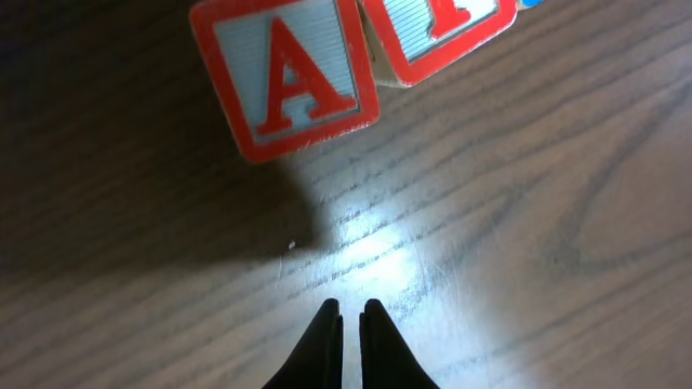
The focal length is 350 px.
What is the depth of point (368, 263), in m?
0.121
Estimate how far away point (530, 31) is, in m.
0.109
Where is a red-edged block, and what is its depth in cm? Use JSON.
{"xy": [284, 48], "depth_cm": 6.5}
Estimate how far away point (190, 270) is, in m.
0.106
